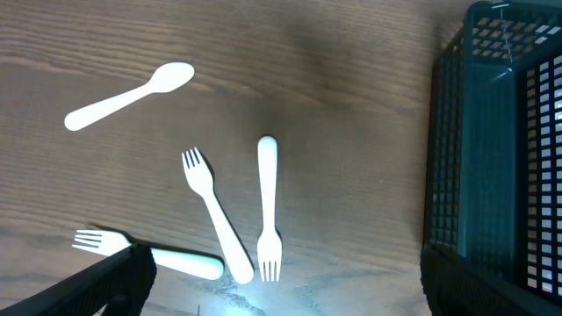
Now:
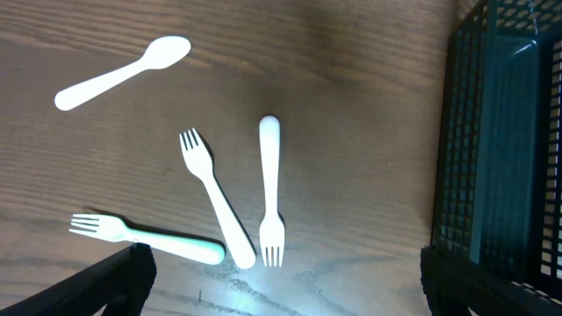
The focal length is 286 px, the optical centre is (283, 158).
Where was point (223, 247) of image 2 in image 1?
[222, 263]
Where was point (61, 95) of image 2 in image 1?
[71, 116]
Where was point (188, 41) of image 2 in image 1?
[192, 67]
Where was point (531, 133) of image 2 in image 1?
[512, 153]
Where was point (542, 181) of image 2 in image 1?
[524, 197]
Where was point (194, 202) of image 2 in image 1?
[194, 218]
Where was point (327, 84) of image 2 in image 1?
[321, 107]
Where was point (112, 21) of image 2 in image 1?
[122, 48]
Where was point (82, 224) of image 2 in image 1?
[86, 240]
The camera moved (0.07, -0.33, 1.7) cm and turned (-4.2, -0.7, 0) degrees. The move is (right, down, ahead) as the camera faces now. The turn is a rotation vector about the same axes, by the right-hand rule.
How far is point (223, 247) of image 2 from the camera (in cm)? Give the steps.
In image 1: (222, 263)
Lens distortion: small
Without the rotation = (222, 263) rotated by (4.2, 0.7, 0) degrees = (227, 240)
Parallax in y = 240 - 247 = -7 px, too small to triangulate
Depth ~ 30.2 cm
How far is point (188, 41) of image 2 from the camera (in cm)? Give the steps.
In image 1: (192, 67)
Lens distortion: small
Without the rotation = (192, 67) rotated by (4.2, 0.7, 0) degrees = (193, 44)
Parallax in x = 193 - 188 = 5 px, too small to triangulate
Depth ~ 31.8 cm
